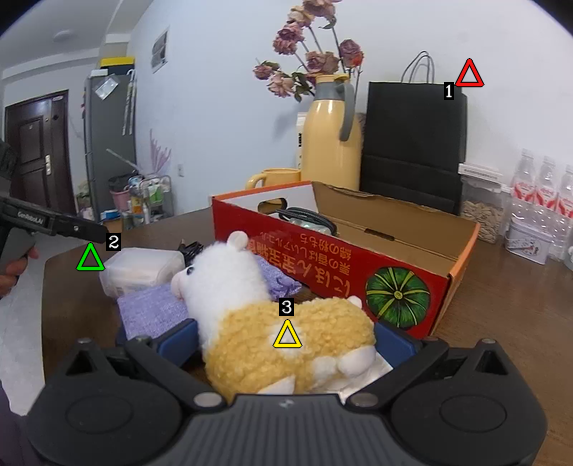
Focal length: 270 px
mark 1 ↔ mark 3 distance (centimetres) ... 74.4
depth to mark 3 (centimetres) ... 10.6
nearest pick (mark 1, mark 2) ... mark 2
